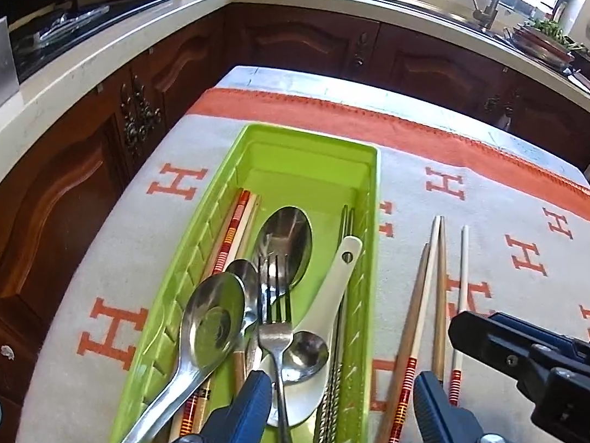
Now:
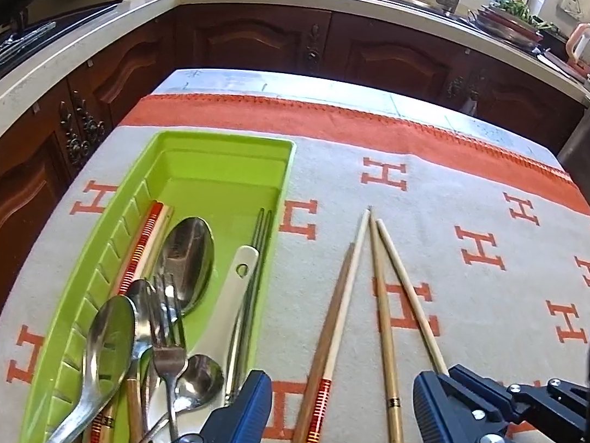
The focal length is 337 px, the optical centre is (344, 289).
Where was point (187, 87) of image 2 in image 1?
[251, 84]
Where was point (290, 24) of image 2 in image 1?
[339, 30]
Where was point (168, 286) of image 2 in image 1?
[272, 267]
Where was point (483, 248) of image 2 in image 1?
[529, 256]
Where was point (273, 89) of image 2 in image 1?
[335, 94]
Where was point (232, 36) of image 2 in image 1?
[282, 38]
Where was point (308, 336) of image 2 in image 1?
[394, 321]
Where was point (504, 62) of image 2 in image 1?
[536, 81]
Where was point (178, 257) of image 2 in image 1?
[282, 241]
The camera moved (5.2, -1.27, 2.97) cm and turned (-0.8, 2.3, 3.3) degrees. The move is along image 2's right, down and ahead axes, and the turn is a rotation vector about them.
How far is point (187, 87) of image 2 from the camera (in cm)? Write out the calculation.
Match in image 1: (251, 84)
Lens distortion: too large to triangulate
Depth ~ 37.6 cm
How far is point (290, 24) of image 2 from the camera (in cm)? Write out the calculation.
Match in image 1: (339, 30)
Lens distortion: too large to triangulate
Depth ~ 58.4 cm
